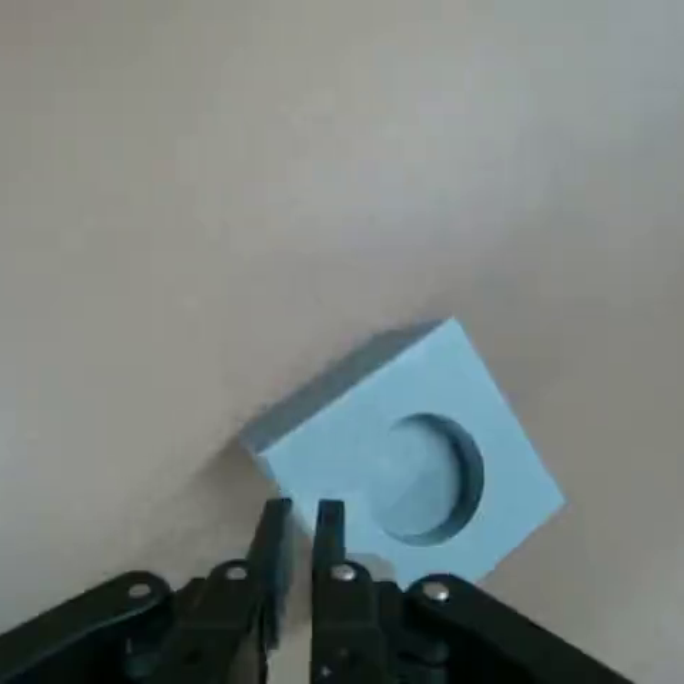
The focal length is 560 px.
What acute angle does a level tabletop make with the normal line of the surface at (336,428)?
89 deg
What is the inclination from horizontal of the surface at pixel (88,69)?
0 deg
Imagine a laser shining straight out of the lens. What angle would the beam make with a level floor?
74 deg
